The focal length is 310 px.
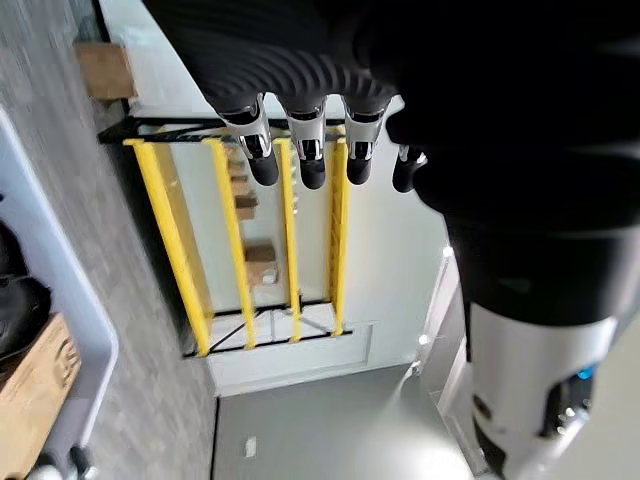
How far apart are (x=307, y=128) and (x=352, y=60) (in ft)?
0.282

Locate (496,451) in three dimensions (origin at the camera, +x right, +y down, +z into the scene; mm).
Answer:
(36, 42, 67)

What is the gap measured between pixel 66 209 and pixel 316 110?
3.737ft

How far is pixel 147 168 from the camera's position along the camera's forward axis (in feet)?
4.090

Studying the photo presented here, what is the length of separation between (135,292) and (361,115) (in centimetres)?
142.8

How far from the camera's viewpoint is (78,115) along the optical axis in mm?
1014

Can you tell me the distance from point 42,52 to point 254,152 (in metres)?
1.187

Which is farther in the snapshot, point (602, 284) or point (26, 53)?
point (26, 53)

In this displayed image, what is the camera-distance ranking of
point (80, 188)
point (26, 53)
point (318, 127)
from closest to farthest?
point (318, 127)
point (26, 53)
point (80, 188)

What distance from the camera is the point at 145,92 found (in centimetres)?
123.6

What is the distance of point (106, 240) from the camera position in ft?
3.710

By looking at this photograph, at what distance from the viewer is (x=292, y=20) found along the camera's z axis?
0.062 metres

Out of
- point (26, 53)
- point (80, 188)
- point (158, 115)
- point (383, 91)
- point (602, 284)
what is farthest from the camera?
point (158, 115)

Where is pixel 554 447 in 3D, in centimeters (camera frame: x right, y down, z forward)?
(4.4, 3.7, 6.1)

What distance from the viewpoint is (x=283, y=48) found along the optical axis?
0.069 metres

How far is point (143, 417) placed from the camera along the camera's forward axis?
130.3 centimetres

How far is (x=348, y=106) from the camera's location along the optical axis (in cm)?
12.7

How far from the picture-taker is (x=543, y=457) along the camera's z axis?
6.2 cm

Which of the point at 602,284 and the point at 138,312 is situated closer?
the point at 602,284

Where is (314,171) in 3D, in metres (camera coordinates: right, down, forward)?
(-0.007, -0.051, 0.182)

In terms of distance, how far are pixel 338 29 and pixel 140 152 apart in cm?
140.7

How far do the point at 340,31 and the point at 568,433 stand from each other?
8.9 cm

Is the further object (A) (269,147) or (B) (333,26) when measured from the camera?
(A) (269,147)
